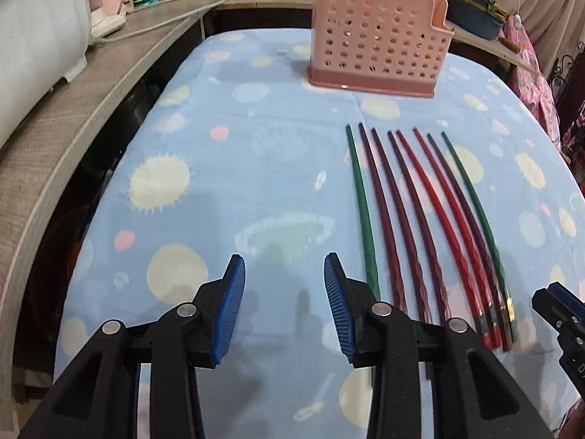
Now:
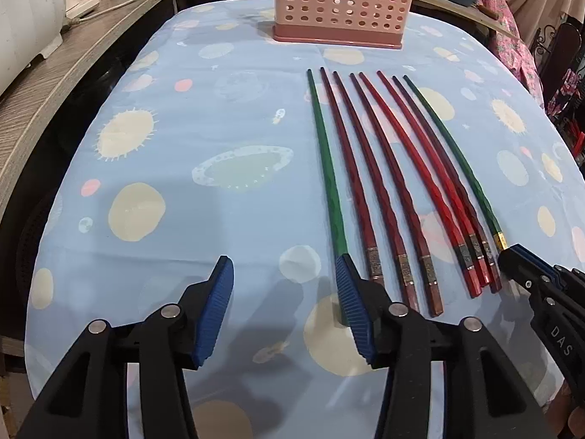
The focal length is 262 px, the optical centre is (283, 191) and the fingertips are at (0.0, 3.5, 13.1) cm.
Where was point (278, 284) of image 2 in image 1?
[318, 354]
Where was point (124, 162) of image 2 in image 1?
[160, 217]
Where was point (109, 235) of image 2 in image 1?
[148, 296]
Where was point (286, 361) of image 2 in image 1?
[323, 419]
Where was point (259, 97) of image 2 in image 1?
[299, 156]
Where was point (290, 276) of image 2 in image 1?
[330, 347]
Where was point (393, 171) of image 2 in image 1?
[427, 243]
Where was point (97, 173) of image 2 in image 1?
[131, 225]
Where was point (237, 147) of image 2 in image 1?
[279, 213]
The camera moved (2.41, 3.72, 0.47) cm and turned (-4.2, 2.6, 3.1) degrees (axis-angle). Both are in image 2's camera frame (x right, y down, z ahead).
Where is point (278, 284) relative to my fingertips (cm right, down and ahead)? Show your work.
Match in image 1: (318, 354)
Lens distortion: too large to triangulate
Estimated depth ≈ 14.4 cm
Right of the camera ≈ -0.3 cm
Down from the camera ≈ 5.4 cm
From the fingertips = (right, down, depth) - fingertips = (-0.3, 5.4, 14.4) - (0.0, 3.5, 13.1) = (-0.3, 1.9, 1.3) cm
Would the fingertips close on that exact spot? no
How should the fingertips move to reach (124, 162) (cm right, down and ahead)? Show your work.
Match in image 1: (160, 217)
Lens distortion: too large to triangulate
Estimated depth ≈ 19.0 cm
Right of the camera ≈ -13.4 cm
Down from the camera ≈ -2.4 cm
From the fingertips = (right, down, depth) - fingertips = (-13.4, -2.4, 19.0) - (0.0, 3.5, 13.1) = (-13.4, -5.9, 5.9) cm
Would the fingertips close on that exact spot? no
